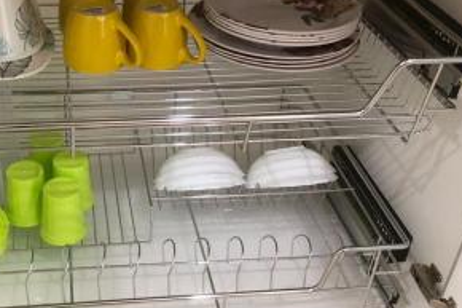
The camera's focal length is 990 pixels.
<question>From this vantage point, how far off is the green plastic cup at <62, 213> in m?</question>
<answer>1.35m</answer>
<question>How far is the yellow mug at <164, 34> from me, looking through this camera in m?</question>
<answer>1.22m</answer>
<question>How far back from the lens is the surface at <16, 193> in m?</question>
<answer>1.38m</answer>
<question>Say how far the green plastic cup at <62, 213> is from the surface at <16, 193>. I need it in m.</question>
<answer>0.08m</answer>
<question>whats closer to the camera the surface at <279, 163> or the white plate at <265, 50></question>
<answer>the white plate at <265, 50></answer>
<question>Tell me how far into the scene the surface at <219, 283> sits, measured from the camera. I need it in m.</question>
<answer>1.41m</answer>
